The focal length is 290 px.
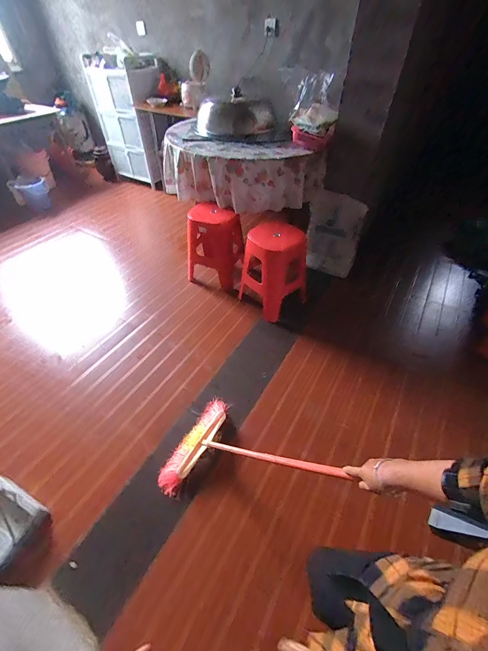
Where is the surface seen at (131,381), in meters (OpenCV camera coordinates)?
(-0.590, 0.294, 1.491)

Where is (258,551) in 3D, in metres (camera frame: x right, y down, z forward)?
(0.055, 0.846, 1.068)

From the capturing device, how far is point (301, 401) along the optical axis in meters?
1.382

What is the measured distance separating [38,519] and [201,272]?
1.462 meters

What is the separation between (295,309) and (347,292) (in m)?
0.606

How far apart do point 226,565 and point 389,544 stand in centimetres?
62.5

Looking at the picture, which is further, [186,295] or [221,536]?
[186,295]

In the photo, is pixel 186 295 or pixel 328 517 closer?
pixel 328 517

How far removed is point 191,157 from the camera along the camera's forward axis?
1673 mm

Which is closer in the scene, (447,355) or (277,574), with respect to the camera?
(277,574)

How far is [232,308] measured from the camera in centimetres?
181.5

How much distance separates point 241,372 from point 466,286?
1627 mm

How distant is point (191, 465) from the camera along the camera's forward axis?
114.8 cm

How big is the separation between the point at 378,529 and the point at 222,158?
1.876m

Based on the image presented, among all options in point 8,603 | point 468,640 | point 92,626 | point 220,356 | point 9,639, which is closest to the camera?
point 468,640

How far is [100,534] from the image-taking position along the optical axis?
1054mm

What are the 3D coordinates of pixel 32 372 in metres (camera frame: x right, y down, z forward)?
(-1.119, 0.250, 1.511)

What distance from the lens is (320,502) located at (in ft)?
3.846

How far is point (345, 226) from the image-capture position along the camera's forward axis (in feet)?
5.982

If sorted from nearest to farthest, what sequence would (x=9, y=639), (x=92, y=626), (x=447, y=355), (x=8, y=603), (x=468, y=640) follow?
(x=468, y=640) < (x=9, y=639) < (x=8, y=603) < (x=92, y=626) < (x=447, y=355)

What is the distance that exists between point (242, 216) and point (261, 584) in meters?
1.872

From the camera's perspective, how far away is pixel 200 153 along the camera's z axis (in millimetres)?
1602

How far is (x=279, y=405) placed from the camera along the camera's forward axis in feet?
4.507
